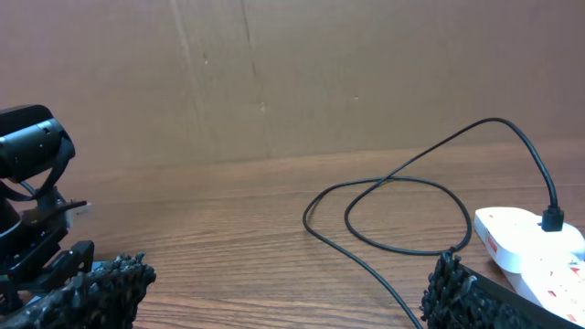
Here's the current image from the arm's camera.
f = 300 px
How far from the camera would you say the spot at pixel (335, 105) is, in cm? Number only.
58.9
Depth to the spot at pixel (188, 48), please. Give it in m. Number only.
0.592
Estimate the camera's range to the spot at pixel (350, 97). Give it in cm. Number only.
57.8
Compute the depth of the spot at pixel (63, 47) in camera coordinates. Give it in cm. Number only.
63.5
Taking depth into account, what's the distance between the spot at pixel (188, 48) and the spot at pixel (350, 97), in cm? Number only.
33.7
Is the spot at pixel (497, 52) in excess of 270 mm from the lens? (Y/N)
Y
